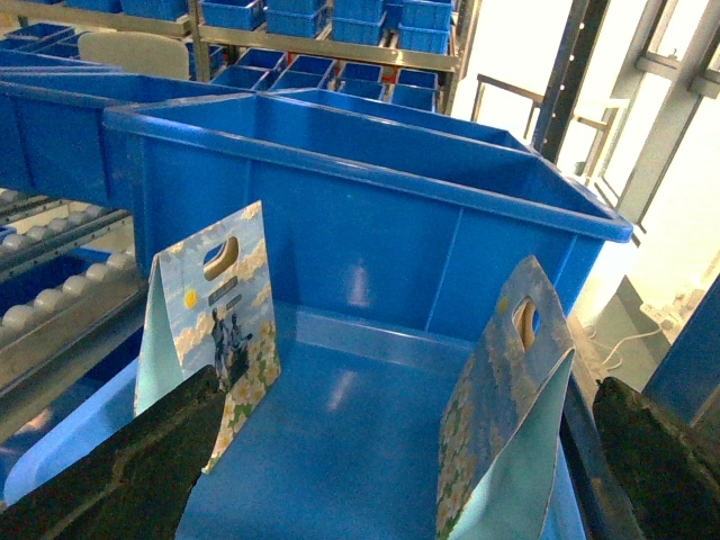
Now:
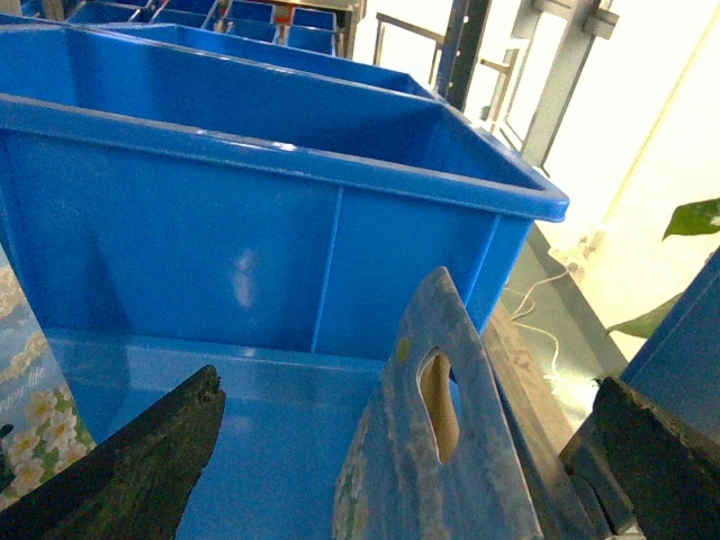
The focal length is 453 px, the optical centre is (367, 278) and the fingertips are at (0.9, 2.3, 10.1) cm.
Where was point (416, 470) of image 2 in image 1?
[509, 364]
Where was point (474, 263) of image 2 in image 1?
[556, 269]
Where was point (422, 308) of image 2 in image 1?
[517, 279]
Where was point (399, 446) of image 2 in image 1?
[498, 357]
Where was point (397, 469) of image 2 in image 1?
[495, 372]
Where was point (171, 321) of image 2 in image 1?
[326, 297]
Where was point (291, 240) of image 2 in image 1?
[420, 244]
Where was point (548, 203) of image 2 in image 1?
[615, 228]
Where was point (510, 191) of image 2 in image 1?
[585, 218]
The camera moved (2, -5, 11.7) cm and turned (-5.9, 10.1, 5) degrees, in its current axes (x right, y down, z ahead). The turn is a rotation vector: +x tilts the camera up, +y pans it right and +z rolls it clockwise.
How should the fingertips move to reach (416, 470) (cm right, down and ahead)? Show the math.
Same point in image 1: (509, 364)
Lens distortion: small
Corrected for the turn = (509, 364) rotated by (5.9, -10.1, -5) degrees = (428, 305)
Disparity in y = 305 - 470 = -165 px
Pixels from centre = 305 - 278 = 27 px
Depth = (focal length × move down - pixels from centre × move ahead) / disparity = (453 × (-5) - 27 × 11.7) / (-165) = (-2265 - 315.9) / (-165) = -2580.9 / (-165) = 15.6 cm
Right of the camera = (x - centre x) × depth / focal length = (416 - 367) × 15.6 / 453 = 1.7 cm
Down from the camera = (y - centre y) × depth / focal length = (470 - 278) × 15.6 / 453 = 6.6 cm
Offset = (right, down, depth) - fingertips = (1.7, 6.6, 15.6) - (0.9, 2.3, 10.1) = (0.8, 4.3, 5.5) cm
Between the fingers? no
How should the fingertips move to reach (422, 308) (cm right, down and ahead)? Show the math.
Same point in image 1: (517, 279)
Lens distortion: small
Corrected for the turn = (517, 279) rotated by (5.9, -10.1, -5) degrees = (431, 224)
Disparity in y = 224 - 308 = -84 px
Pixels from centre = 224 - 278 = -54 px
Depth = (focal length × move down - pixels from centre × move ahead) / disparity = (453 × (-5) - (-54) × 11.7) / (-84) = (-2265 - (-631.8)) / (-84) = -1633.2 / (-84) = 19.4 cm
Right of the camera = (x - centre x) × depth / focal length = (422 - 367) × 19.4 / 453 = 2.4 cm
Down from the camera = (y - centre y) × depth / focal length = (308 - 278) × 19.4 / 453 = 1.3 cm
Offset = (right, down, depth) - fingertips = (2.4, 1.3, 19.4) - (0.9, 2.3, 10.1) = (1.5, -1.0, 9.3) cm
Between the fingers? no
